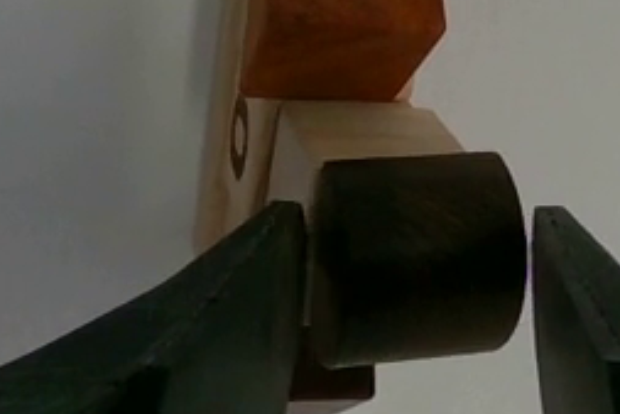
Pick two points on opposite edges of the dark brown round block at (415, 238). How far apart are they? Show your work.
Physical size ≈ 3.0 cm
Opposite edges: (409, 158), (424, 356)
Apparent size = √((424 - 409)² + (356 - 158)²) = 199 px
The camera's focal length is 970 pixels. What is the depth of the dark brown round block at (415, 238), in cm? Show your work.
Distance = focal length × physical size / apparent size = 970 × 3.0 / 199 = 14.6 cm
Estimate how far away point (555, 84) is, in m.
0.246
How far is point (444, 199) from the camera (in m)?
0.145
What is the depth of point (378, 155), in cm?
15.5
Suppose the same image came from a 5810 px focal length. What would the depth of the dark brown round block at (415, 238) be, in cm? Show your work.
Distance = focal length × physical size / apparent size = 5810 × 3.0 / 199 = 87.6 cm
